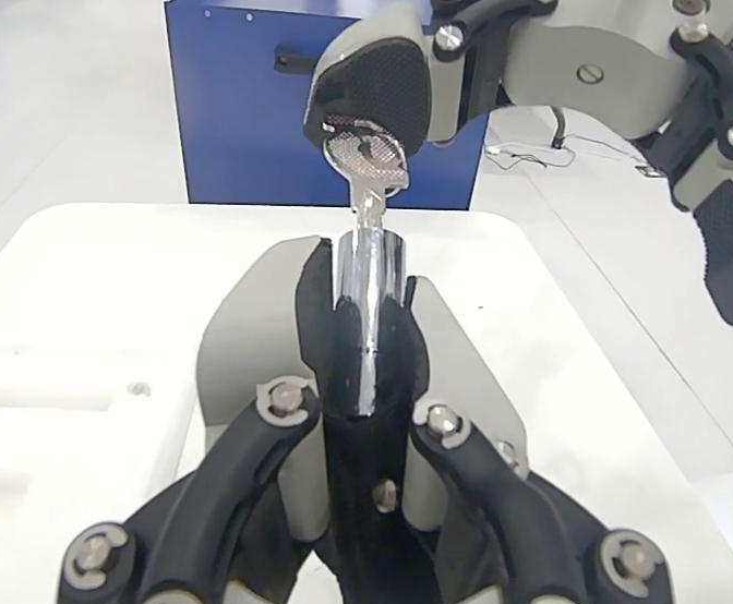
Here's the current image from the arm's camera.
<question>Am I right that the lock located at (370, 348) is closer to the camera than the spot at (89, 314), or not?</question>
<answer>Yes</answer>
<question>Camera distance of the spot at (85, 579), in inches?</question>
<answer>That's 2.7 inches.</answer>
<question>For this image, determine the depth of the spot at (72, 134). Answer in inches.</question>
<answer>87.4 inches, roughly.</answer>
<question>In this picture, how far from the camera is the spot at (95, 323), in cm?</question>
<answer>Around 46.5 centimetres.</answer>
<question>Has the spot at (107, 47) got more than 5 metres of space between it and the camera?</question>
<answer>No</answer>
